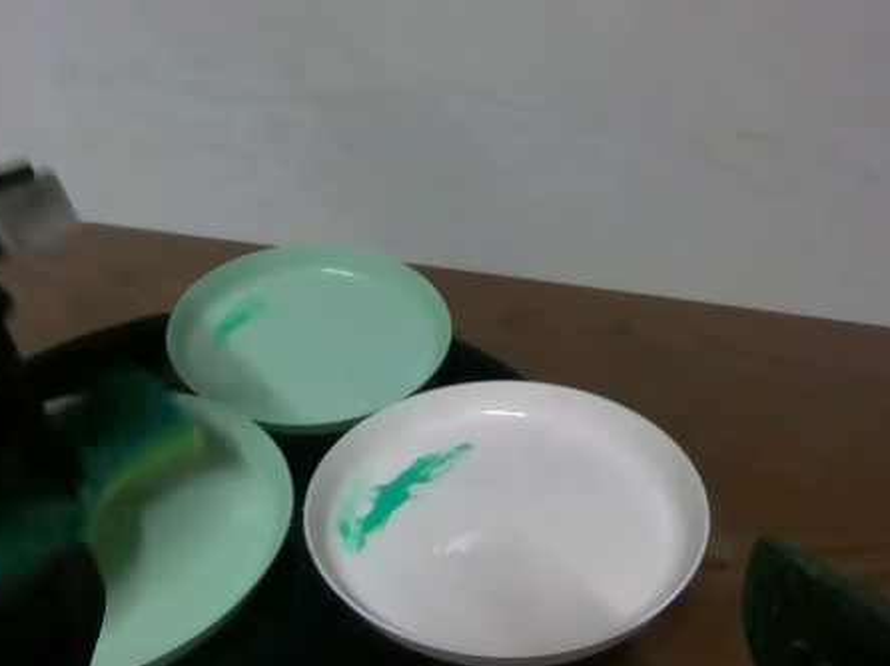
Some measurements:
For this image, determine the depth of the plate at (507, 517).
~326 mm
Should you shift left or right to be lined up with the plate at (507, 517)?
right
How much more forward travel do the fingers need to be level with the green sponge?
~186 mm
sideways move needed to align with the green sponge?
left by 132 mm
